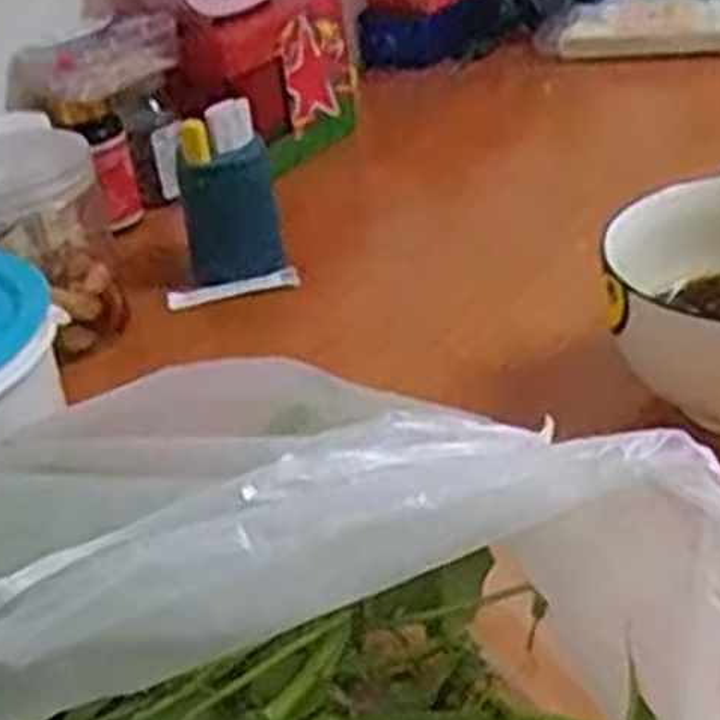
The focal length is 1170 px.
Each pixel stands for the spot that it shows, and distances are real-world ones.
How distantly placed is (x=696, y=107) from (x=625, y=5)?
160mm

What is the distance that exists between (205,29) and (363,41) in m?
0.280

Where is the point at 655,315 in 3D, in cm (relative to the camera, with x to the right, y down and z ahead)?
(12.3, -1.8, 49.2)

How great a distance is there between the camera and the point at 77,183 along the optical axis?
0.652m

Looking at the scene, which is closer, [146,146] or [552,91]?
[146,146]

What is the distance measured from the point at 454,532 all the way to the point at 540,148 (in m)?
0.703

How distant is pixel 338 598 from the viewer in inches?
12.22

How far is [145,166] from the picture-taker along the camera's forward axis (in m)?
0.816

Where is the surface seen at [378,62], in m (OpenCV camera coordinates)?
(0.016, -0.259, 1.058)

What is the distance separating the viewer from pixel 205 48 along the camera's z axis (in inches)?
31.81

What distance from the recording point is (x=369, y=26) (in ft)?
3.525

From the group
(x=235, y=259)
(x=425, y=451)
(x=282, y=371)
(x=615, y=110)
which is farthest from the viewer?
(x=615, y=110)

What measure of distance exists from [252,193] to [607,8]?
49.7cm

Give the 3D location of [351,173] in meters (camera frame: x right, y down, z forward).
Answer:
(-0.006, -0.136, 0.881)

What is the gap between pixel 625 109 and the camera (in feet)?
3.197

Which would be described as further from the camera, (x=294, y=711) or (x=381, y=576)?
(x=294, y=711)

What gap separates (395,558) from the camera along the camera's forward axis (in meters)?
0.311

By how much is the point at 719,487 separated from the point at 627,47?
0.763m

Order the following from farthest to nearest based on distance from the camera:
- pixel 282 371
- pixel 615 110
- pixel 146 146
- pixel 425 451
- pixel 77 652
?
pixel 615 110 > pixel 146 146 > pixel 282 371 > pixel 425 451 > pixel 77 652

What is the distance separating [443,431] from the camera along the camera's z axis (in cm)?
34.2

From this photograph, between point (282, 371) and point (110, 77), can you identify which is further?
point (110, 77)

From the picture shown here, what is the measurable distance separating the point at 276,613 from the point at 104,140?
21.34 inches

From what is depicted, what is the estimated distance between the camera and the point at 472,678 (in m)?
0.384
